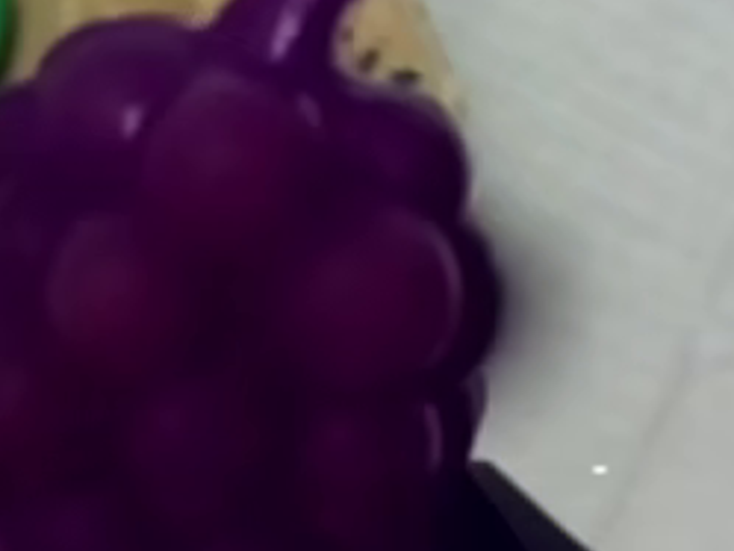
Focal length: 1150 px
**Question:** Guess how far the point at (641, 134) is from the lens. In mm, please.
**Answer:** 306 mm

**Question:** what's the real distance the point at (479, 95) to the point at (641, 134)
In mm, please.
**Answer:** 46 mm

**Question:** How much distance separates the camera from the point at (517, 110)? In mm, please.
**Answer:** 305 mm

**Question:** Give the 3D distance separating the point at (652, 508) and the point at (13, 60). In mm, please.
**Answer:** 220 mm

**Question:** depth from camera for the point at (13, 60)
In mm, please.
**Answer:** 297 mm

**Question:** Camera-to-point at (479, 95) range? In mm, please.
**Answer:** 304 mm

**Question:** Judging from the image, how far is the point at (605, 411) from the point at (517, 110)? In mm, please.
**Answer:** 87 mm

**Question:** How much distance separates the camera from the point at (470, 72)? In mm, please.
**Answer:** 304 mm

